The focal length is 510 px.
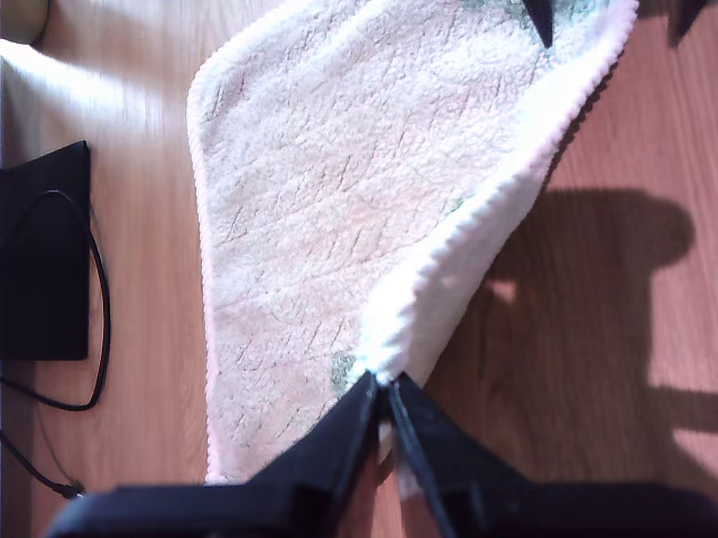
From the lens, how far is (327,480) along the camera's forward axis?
0.080m

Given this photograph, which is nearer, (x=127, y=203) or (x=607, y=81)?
(x=607, y=81)

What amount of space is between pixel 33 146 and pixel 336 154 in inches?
14.33

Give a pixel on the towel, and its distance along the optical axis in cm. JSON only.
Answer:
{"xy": [314, 203], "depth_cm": 28.5}

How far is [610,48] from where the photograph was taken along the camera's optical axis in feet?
0.656

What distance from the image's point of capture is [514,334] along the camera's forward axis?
22.1 cm

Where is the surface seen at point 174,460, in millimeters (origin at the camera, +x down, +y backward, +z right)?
(124, -341, -129)

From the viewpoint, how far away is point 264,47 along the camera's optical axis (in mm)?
317

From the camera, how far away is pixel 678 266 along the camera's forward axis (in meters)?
0.190

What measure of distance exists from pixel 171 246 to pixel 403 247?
0.190m

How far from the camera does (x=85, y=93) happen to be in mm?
434

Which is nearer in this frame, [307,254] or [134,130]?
[307,254]

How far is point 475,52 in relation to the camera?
236 millimetres

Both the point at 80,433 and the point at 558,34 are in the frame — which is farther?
the point at 80,433

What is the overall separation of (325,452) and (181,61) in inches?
13.91

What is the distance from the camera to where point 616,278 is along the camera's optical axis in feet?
0.658

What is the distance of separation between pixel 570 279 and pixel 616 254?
0.020 meters

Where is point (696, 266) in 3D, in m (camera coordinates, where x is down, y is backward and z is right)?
(-0.003, -0.186, 0.120)
